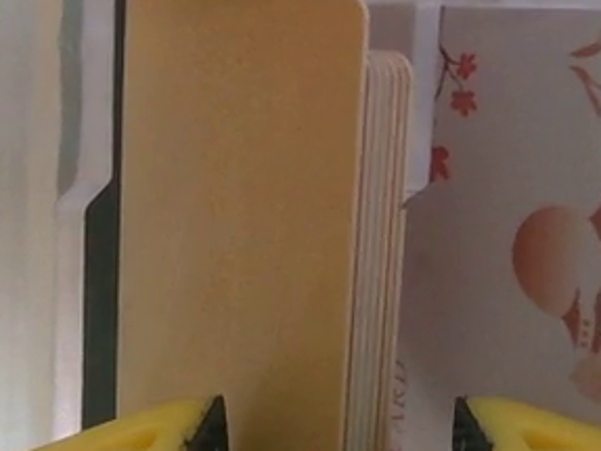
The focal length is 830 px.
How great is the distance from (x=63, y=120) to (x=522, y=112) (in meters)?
0.07

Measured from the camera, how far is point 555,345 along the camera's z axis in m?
0.10

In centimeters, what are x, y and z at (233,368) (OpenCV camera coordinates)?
(-0.7, 1.6, 9.6)

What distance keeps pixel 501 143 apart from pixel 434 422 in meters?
0.04

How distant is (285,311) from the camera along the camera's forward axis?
90 millimetres

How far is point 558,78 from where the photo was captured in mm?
91

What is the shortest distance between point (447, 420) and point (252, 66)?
0.05 m

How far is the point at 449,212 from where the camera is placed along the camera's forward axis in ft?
0.34

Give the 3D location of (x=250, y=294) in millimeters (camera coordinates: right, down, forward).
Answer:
(-5, 7, 93)

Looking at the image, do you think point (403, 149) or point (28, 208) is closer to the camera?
point (403, 149)

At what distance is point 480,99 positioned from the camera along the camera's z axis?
99 millimetres

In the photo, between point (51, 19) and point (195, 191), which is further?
point (51, 19)

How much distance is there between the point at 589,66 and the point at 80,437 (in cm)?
6.5

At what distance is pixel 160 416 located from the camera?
0.09 metres

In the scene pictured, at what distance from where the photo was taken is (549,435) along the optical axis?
0.08 m

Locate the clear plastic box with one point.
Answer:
(3, 244)

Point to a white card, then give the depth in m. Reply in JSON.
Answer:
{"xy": [589, 223], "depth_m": 0.091}

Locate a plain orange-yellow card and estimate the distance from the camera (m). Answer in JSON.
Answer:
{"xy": [243, 223], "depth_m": 0.092}

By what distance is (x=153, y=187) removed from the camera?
10.1 cm
